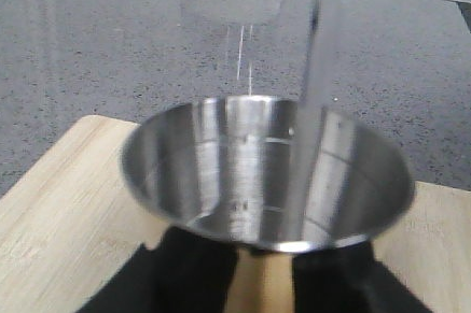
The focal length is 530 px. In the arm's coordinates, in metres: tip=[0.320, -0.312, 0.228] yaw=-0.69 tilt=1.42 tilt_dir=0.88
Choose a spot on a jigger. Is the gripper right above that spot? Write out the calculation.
Jigger: pixel (269, 176)
Going straight down, the gripper lands at: (253, 258)
Gap right in the picture ≈ 0.002 m
Gap up in the picture ≈ 0.002 m
Picture right, in the arm's axes = (cos(yaw), sin(yaw)) = (cos(-0.69), sin(-0.69)) = (0.771, -0.637)
Picture up, in the arm's axes = (-sin(yaw), cos(yaw)) = (0.637, 0.771)
Move = gap right × picture right + gap up × picture up = 0.002 × (0.771, -0.637) + 0.002 × (0.637, 0.771) = (0.003, 0.000) m
New position = tip + move = (0.320, -0.312) + (0.003, 0.000) = (0.323, -0.312) m
Length of the move = √(0.003² + 0.000²) = 0.003 m
Lined up (within 0.02 m)? 0.003 < 0.02, so yes
